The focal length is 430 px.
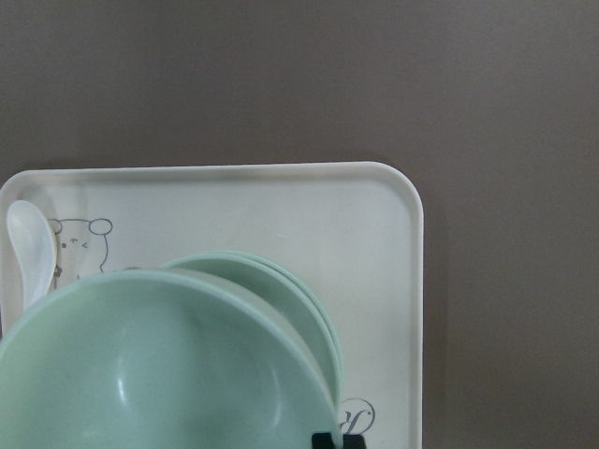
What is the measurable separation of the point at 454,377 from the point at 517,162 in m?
0.142

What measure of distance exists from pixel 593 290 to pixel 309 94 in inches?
8.44

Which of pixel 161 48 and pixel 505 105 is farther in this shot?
pixel 161 48

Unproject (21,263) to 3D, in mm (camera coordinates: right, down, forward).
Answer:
(-204, 30, 316)

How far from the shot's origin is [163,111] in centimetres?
30.3

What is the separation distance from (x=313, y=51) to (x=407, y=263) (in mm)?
150

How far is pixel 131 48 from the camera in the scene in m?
0.304

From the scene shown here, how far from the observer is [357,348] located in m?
0.287

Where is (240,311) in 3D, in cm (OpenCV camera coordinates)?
(-2.8, 4.2, 20.3)

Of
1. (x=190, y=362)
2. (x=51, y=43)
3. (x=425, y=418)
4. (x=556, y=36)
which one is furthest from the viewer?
(x=51, y=43)

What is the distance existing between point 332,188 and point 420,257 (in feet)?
0.234

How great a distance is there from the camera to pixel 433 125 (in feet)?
0.891

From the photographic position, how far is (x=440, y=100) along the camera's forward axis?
0.270m

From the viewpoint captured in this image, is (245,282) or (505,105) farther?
(245,282)

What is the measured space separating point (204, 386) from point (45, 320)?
76mm

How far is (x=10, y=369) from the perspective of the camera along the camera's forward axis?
0.177 m

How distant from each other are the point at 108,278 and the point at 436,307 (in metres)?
0.197

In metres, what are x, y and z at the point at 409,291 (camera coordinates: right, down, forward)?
(0.070, 0.044, 0.277)

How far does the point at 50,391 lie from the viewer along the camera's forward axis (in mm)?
185

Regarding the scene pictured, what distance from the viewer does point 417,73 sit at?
0.271 metres

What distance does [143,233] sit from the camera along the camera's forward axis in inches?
12.18

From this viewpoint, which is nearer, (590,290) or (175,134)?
(590,290)

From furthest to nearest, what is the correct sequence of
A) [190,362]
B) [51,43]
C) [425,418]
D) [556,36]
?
[51,43], [425,418], [556,36], [190,362]
